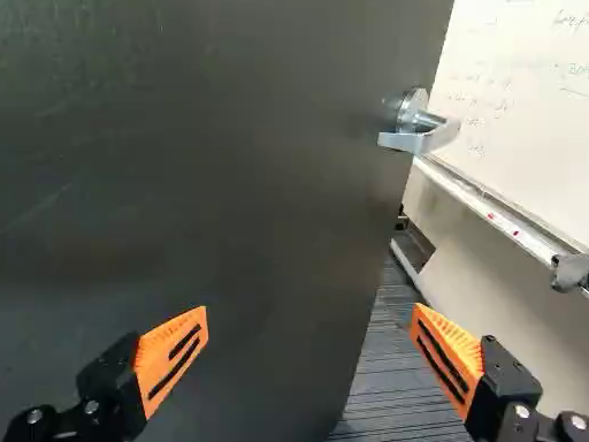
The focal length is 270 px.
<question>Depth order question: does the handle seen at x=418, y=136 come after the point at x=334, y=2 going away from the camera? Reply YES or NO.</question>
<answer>YES.</answer>
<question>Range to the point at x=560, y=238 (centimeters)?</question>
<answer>69.7 cm.</answer>
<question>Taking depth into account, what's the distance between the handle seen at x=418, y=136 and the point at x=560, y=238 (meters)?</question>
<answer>0.680 m.</answer>
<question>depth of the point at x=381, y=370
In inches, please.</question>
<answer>42.8 in.</answer>
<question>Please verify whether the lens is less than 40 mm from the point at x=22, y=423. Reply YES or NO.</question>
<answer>NO.</answer>
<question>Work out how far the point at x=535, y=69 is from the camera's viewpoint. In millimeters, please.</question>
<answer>824 mm.</answer>
